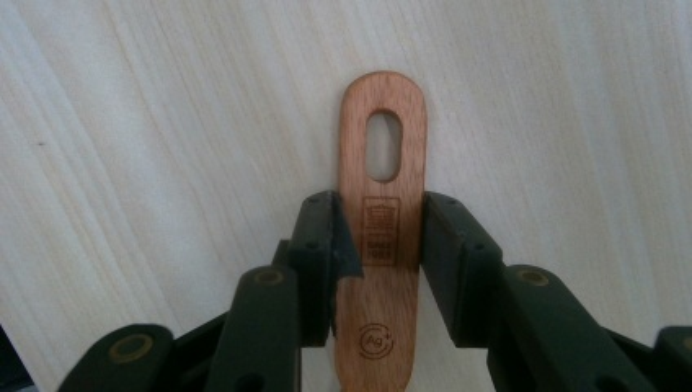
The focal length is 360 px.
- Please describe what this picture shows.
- A black two-fingered gripper is closed around a flat brown wooden object with a rounded, slotted end, above a pale wood-grain surface.
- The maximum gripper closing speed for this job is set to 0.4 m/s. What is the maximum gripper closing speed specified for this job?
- 0.4 m/s.
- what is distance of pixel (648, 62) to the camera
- 10.6 centimeters
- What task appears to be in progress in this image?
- The gripper appears to be grasping a flat wooden object.
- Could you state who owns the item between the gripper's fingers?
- The photo cannot show that.
